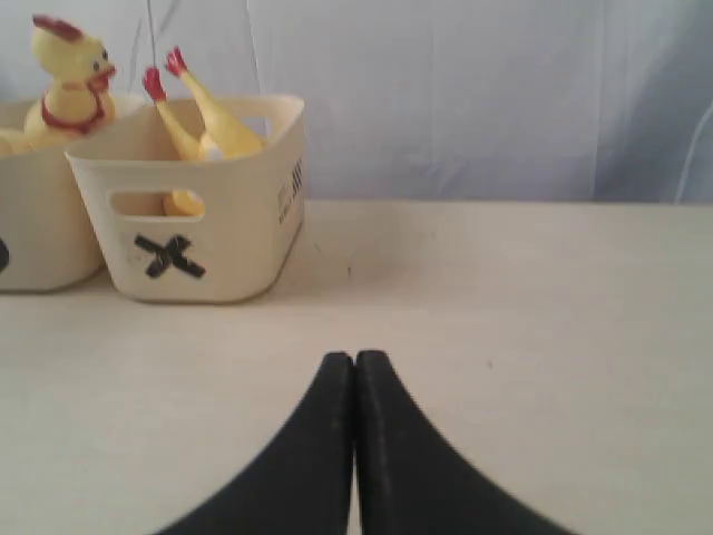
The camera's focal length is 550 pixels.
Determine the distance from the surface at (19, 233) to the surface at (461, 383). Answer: 39.8 centimeters
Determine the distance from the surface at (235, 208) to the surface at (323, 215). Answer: 22.4 centimeters
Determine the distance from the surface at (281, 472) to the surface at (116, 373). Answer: 39.1 centimeters
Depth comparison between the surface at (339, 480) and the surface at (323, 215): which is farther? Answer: the surface at (323, 215)
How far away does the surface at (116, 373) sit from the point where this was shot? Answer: 41.8 centimeters
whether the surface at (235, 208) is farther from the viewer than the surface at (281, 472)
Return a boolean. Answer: true
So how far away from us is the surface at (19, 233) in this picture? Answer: 48.7 centimeters
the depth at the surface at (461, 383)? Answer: 39.2 centimeters
